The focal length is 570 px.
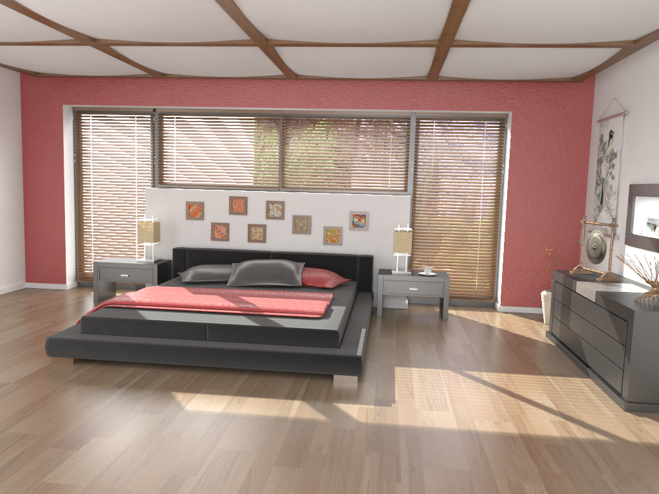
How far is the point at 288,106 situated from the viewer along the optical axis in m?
6.13

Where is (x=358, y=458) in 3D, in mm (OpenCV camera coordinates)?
(135, 1003, 2699)

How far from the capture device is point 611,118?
5.22 metres

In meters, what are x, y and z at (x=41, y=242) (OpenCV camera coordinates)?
(-3.32, -0.05, 6.59)

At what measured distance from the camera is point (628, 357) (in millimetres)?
3408

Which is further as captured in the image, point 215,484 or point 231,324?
point 231,324

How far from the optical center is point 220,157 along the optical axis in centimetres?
643

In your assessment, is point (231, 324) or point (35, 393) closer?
point (35, 393)

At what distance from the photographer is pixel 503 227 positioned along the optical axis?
6.08 meters

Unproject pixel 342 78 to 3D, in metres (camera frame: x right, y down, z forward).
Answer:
(0.13, -1.70, 5.75)

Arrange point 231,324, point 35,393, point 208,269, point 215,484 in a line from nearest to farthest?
1. point 215,484
2. point 35,393
3. point 231,324
4. point 208,269

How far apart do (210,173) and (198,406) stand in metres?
3.76

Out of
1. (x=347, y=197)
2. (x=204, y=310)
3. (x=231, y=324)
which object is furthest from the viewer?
(x=347, y=197)

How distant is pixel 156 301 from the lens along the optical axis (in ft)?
14.4

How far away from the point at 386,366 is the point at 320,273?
63.0 inches

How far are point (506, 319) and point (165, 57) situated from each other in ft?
13.3

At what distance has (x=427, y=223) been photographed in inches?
247

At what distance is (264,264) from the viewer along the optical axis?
18.1 ft

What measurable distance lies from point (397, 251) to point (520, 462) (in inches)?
126

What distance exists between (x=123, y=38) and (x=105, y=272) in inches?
101

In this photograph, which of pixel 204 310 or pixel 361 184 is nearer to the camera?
pixel 204 310

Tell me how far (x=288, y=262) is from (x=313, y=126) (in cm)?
167

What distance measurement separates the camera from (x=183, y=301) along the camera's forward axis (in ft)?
14.4
